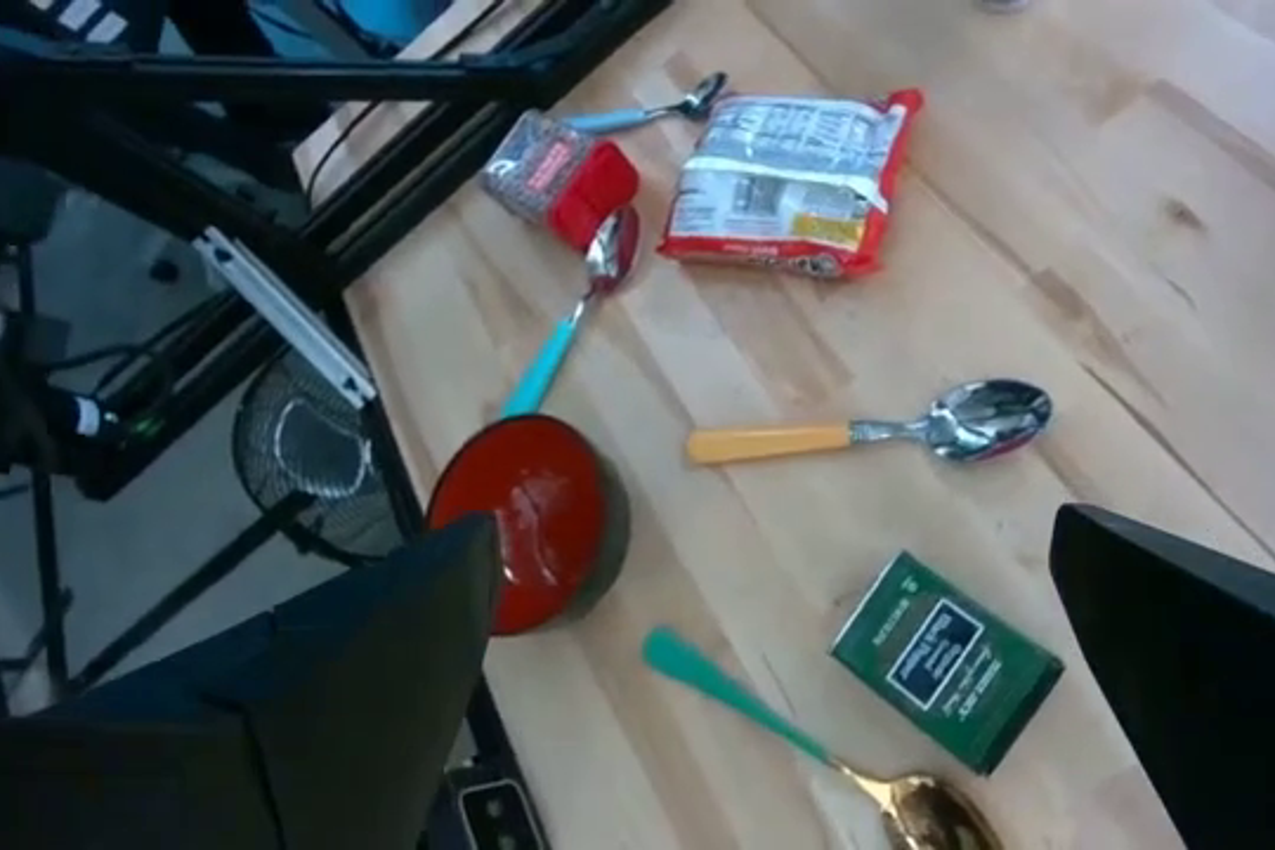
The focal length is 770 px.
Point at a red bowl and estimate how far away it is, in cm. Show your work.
Position in the image: (525, 473)
Endpoints: (482, 433), (588, 609)
Apparent size = sqrt((588 - 482)^2 + (609 - 433)^2) = 205 px
True size ≈ 11.2 cm
Distance = focal length * true size / apparent size = 770 * 11.2 / 205 = 42.1 cm
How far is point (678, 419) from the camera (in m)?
0.45
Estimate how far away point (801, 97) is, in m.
0.44
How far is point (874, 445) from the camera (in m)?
0.40
